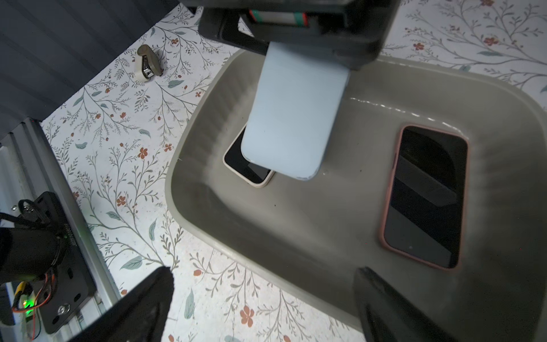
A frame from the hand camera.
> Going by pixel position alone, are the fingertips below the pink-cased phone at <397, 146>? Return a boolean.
true
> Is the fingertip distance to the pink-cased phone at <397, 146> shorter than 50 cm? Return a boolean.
true
